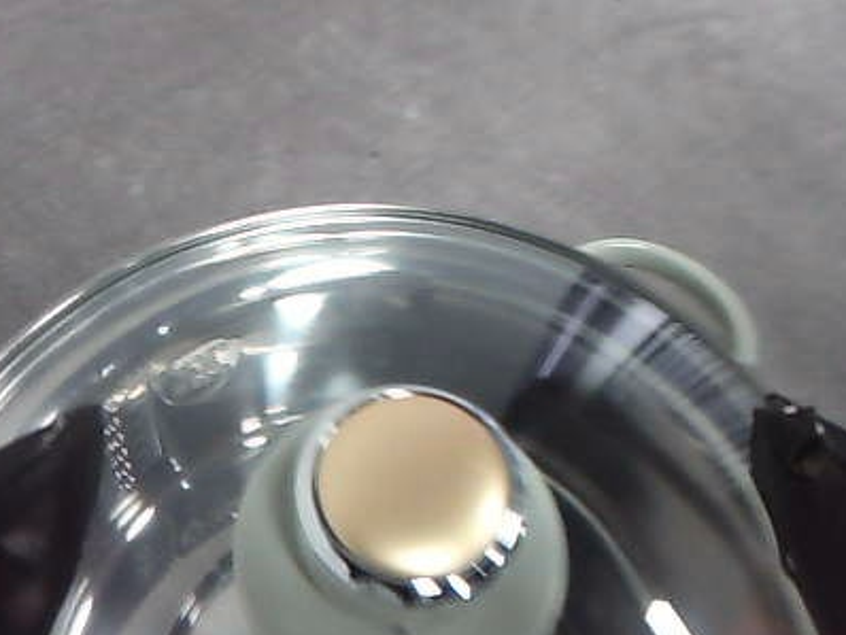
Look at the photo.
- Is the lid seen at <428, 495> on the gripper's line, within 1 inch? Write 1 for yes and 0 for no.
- 0
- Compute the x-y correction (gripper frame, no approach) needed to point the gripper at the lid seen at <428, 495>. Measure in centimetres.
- Left 0.1 centimetres and down 4.8 centimetres.
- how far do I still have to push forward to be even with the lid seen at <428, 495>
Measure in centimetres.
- Approx. 5.2 centimetres.
